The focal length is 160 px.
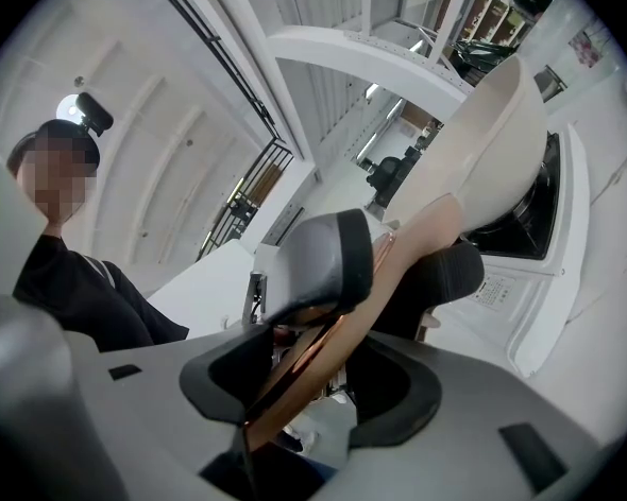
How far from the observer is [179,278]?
181.4 centimetres

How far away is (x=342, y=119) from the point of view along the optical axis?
2899mm

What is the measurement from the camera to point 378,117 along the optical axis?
414.1cm

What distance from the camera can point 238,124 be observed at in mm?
3323

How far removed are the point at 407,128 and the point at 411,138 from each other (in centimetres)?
42.9

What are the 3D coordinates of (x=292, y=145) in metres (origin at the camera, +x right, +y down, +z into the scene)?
(-0.351, -1.797, 2.455)

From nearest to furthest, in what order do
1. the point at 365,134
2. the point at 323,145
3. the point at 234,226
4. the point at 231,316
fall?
the point at 231,316 → the point at 323,145 → the point at 234,226 → the point at 365,134

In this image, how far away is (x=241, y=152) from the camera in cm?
496.7

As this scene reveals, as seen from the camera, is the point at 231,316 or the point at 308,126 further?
the point at 308,126

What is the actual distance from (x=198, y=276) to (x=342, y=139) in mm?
4326

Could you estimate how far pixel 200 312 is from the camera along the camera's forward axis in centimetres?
170.8

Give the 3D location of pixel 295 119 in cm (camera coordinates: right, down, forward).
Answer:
(-22.2, -170.5, 173.5)

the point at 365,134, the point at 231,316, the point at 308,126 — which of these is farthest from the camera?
the point at 365,134

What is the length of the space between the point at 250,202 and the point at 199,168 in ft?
8.715

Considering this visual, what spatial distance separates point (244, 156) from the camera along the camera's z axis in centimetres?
518.0

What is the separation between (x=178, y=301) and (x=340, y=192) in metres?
4.206

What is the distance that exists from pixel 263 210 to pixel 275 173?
0.915 m

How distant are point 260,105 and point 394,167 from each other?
2603 mm

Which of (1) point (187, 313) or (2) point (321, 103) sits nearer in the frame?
(1) point (187, 313)

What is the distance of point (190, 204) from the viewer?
15.131ft

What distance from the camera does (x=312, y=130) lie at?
2.243 m

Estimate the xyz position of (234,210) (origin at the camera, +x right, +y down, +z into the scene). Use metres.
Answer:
(-1.863, -0.939, 3.494)

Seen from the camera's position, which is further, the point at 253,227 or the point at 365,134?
the point at 365,134
